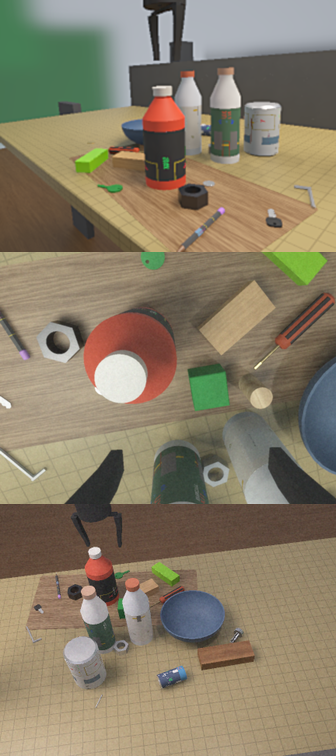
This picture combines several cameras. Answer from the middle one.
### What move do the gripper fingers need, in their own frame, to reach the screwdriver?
Right: 12.4cm, up: 4.9cm and forward: 19.2cm

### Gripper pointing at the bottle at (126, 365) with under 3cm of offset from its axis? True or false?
False

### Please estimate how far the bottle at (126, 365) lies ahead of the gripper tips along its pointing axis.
4.0cm

